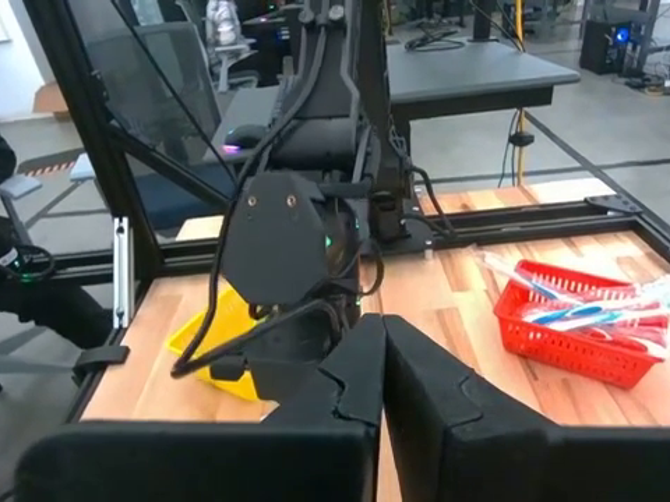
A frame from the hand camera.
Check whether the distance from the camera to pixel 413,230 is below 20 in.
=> No.
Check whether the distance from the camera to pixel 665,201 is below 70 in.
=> No.
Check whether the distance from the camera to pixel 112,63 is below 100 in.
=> Yes.
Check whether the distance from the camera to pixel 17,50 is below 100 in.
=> No.
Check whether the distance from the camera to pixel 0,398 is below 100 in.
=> Yes.
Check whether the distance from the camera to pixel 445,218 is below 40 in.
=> Yes.
